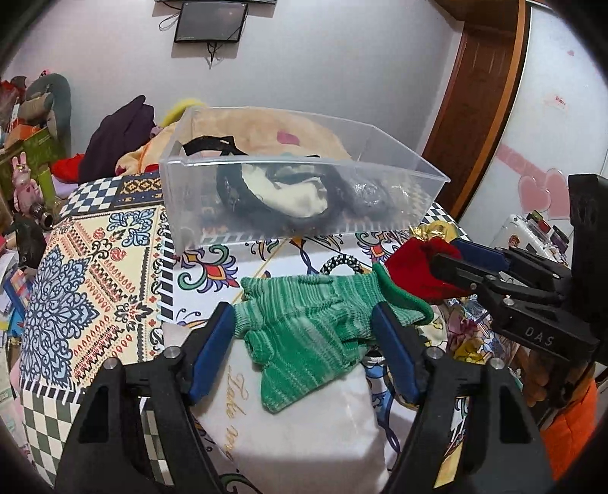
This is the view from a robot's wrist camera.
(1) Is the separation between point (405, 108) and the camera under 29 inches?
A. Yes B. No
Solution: B. No
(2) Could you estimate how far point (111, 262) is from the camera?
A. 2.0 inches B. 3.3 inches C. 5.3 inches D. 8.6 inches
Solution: C. 5.3 inches
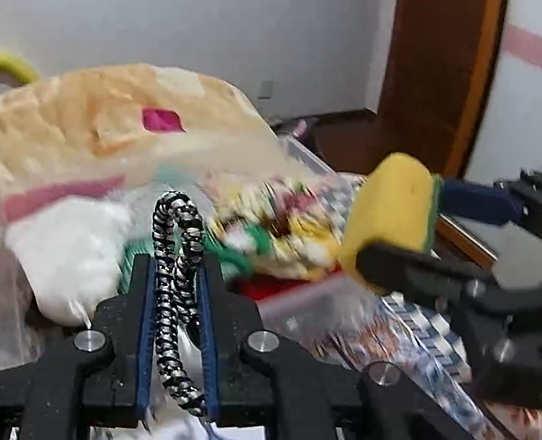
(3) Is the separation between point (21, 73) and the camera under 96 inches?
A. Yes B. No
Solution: A. Yes
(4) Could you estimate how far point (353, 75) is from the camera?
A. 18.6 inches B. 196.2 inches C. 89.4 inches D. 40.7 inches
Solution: C. 89.4 inches
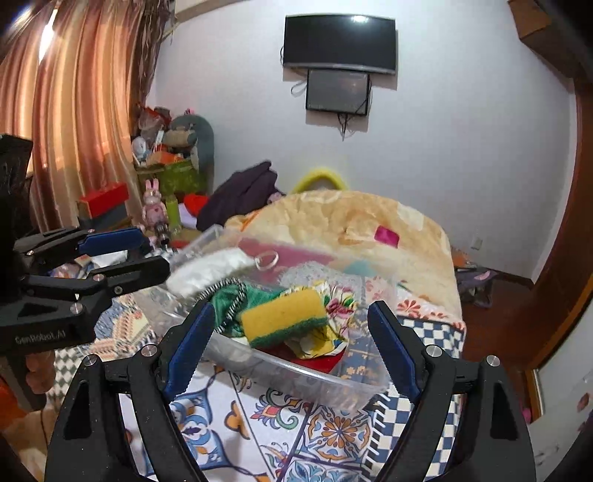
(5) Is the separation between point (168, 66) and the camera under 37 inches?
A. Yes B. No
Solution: B. No
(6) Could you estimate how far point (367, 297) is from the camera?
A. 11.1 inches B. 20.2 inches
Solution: A. 11.1 inches
